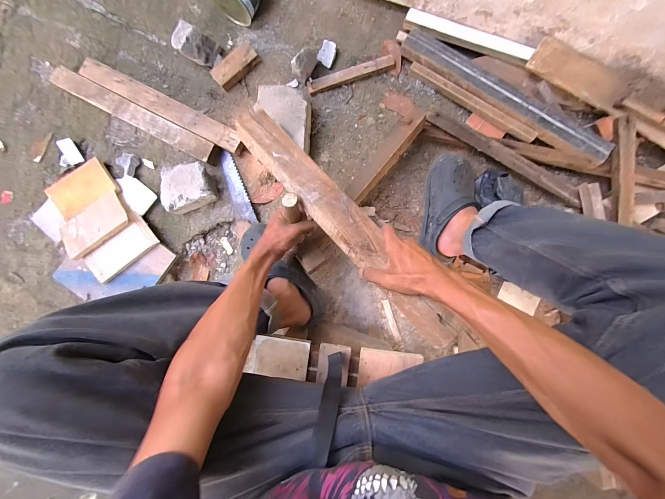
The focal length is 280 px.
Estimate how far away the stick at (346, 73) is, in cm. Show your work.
Edges: (308, 88), (394, 60)
Real span ≈ 24.6 cm
Span in pixels = sqrt((394 - 308)^2 + (88 - 60)^2) = 90 px
Depth = focal length * real span / span in pixels = 280 * 24.6 / 90 = 76.5 cm
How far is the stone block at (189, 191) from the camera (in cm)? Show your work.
Edges: (159, 189), (218, 189)
Real span ≈ 15.9 cm
Span in pixels = 218 - 159 = 59 px
Depth = focal length * real span / span in pixels = 280 * 15.9 / 59 = 75.5 cm
